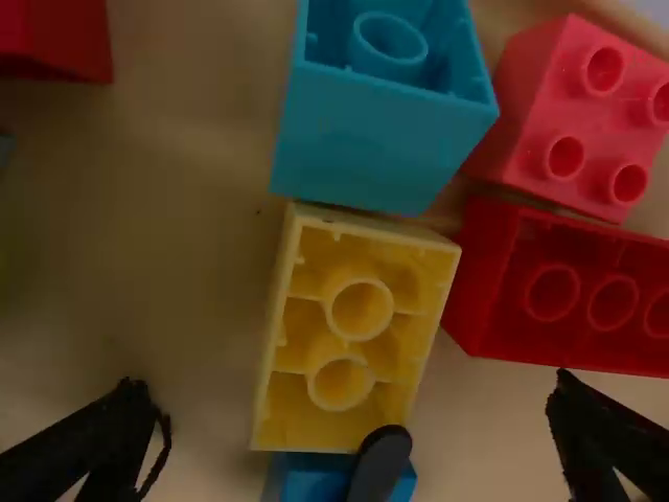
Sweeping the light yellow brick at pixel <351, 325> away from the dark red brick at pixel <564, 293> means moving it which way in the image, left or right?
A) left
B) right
A)
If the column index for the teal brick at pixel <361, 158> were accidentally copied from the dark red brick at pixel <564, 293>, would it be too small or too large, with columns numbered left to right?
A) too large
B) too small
A)
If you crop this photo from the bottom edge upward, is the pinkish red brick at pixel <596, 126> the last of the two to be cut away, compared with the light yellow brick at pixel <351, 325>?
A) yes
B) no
A)
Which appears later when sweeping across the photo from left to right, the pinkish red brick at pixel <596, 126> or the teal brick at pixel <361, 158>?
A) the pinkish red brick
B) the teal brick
A)
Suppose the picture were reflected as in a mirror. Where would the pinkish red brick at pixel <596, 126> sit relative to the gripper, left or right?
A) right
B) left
B)
